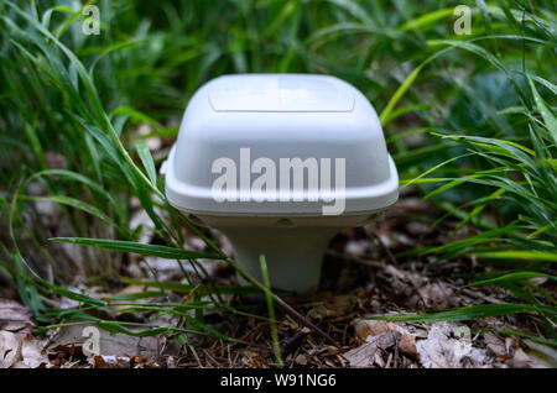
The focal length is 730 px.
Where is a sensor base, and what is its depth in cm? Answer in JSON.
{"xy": [281, 255], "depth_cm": 68.3}
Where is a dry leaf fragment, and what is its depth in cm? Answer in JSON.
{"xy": [370, 349], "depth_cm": 62.7}
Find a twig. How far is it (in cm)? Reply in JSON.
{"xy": [385, 249], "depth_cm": 76.8}
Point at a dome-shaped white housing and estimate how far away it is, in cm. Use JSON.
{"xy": [280, 163], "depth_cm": 60.6}
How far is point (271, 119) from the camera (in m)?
0.611
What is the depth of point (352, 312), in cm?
68.6
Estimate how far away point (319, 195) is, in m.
0.604
